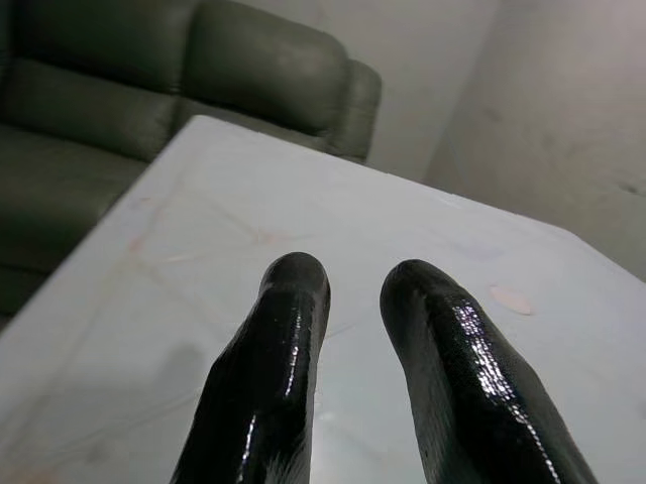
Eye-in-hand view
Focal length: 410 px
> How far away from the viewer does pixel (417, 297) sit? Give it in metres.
0.082 metres
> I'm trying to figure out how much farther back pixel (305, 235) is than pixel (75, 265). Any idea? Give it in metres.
0.146 metres
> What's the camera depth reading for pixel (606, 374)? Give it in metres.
0.345 metres
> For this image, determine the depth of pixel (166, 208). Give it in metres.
0.343 metres
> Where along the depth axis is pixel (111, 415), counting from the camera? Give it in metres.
0.168 metres
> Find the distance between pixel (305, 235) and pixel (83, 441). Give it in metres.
0.256 metres
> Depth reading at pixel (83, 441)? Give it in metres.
0.156 metres
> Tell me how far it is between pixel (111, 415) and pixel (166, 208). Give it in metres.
0.206 metres
